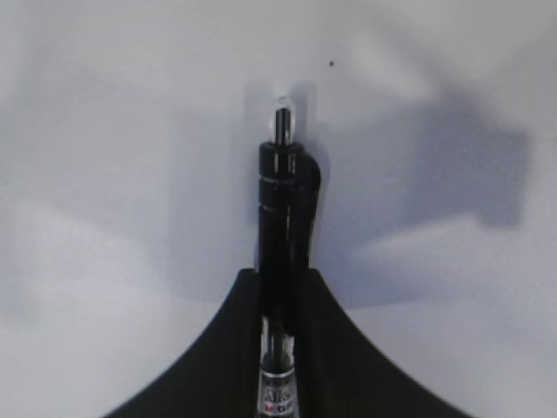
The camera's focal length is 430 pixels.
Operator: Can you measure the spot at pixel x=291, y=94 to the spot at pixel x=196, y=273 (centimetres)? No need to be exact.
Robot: 6 cm.
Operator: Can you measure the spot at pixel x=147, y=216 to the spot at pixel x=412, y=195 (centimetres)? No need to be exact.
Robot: 7 cm.
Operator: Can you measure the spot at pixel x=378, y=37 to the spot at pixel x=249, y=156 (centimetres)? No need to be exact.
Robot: 4 cm.
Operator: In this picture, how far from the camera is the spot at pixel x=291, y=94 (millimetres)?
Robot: 107 mm.
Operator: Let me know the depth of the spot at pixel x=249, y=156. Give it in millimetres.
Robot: 113 mm.
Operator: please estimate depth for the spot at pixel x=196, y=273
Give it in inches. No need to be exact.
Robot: 5 in.
